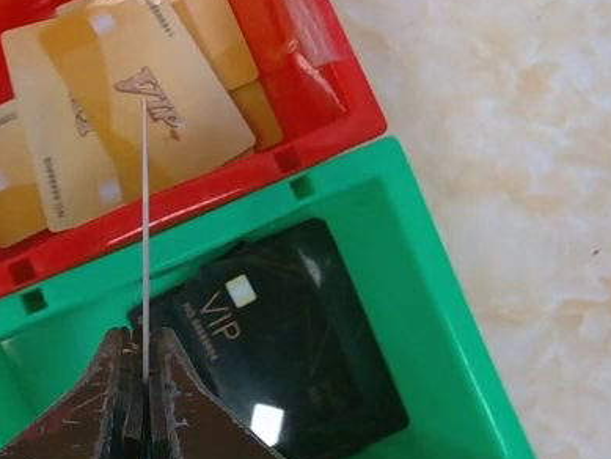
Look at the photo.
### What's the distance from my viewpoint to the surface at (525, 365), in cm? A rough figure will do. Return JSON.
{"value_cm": 32}

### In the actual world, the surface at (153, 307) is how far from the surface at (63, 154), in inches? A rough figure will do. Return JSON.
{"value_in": 3}

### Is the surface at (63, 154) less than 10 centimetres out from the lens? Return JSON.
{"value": false}

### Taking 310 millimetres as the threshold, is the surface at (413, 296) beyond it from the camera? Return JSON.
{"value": false}

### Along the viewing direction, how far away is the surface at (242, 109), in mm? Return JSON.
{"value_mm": 283}

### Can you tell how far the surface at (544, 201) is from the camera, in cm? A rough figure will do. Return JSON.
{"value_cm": 33}

